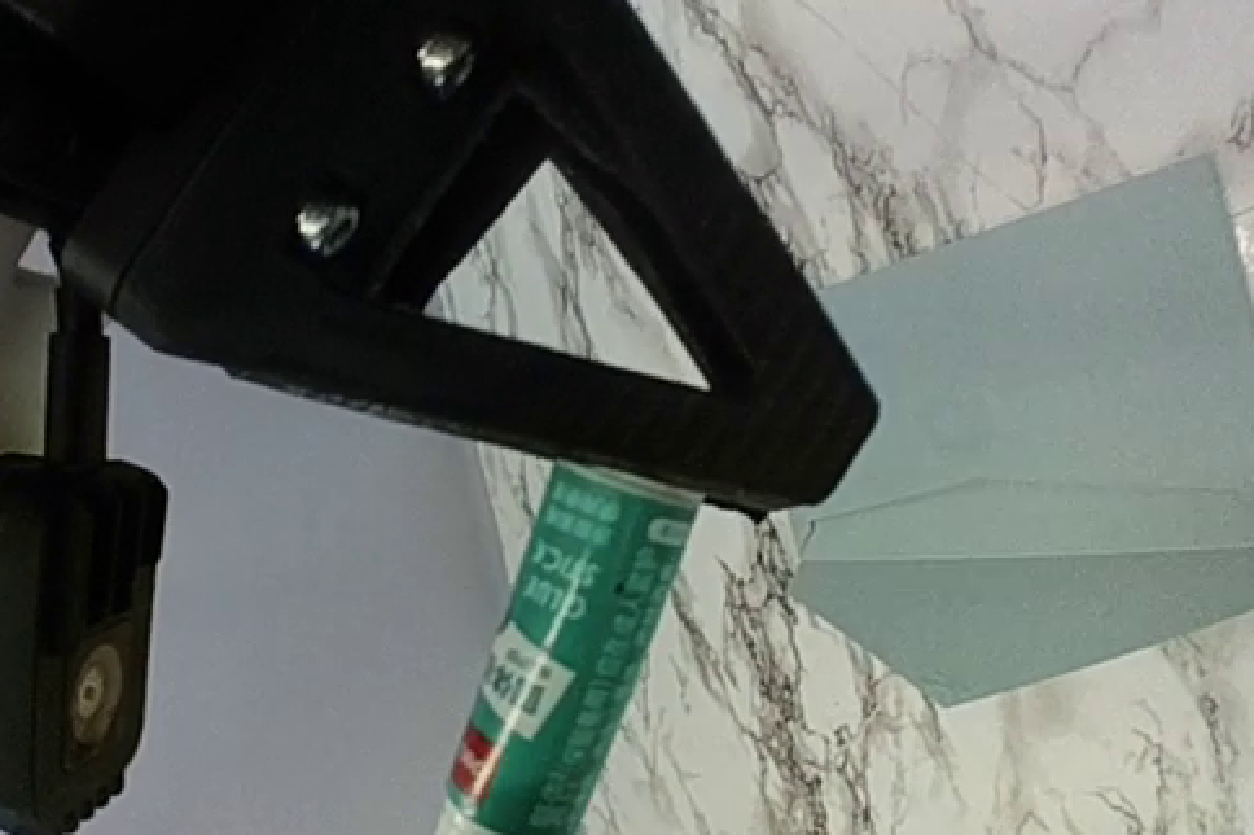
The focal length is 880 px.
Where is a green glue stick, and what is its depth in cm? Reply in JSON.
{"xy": [607, 540], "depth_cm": 9.9}
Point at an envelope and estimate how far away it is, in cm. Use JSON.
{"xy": [1063, 496], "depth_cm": 24.5}
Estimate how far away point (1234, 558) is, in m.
0.189
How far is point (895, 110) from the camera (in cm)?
27.4
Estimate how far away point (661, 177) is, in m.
0.089
